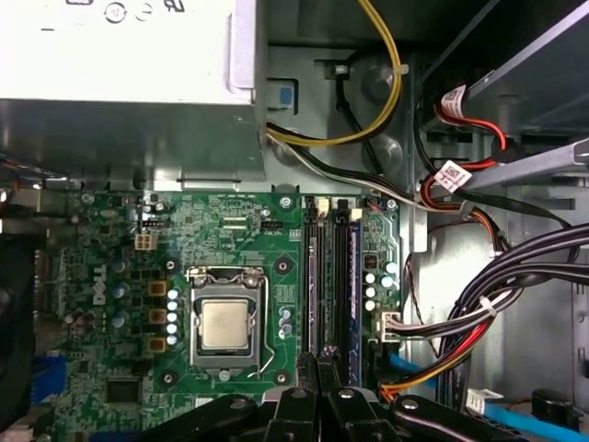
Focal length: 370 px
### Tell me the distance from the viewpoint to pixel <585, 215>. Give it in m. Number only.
0.216

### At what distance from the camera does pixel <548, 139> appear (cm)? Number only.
26.5

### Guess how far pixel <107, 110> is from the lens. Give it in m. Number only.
0.115

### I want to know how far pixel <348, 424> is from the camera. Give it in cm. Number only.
8.6

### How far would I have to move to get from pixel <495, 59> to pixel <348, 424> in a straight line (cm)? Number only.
17.7

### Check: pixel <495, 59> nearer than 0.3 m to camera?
Yes.

